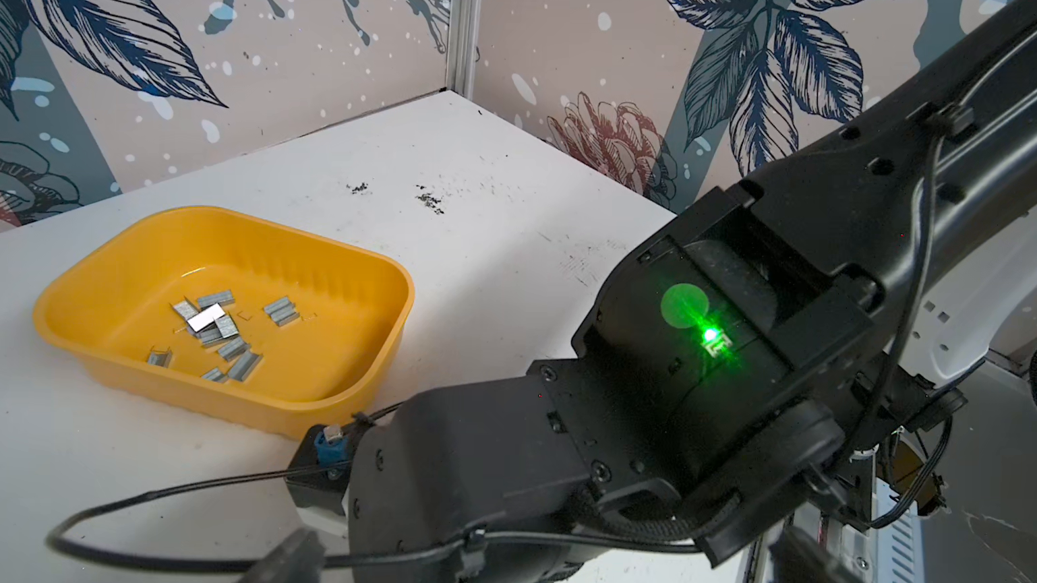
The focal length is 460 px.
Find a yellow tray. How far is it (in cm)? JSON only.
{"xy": [190, 252], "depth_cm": 43.2}
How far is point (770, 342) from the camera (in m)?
0.134
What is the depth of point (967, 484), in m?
0.473
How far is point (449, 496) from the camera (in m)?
0.118
